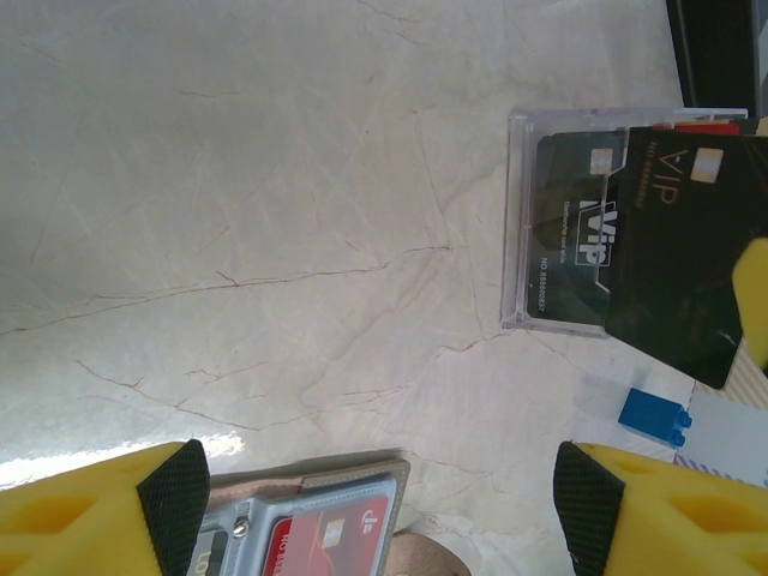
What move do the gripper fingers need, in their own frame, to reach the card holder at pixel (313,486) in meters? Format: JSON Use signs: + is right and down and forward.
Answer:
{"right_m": -0.024, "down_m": 0.067, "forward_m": 0.054}
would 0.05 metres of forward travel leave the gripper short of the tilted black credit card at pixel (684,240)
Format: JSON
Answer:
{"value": true}
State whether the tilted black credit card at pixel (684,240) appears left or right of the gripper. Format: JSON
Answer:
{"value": "right"}
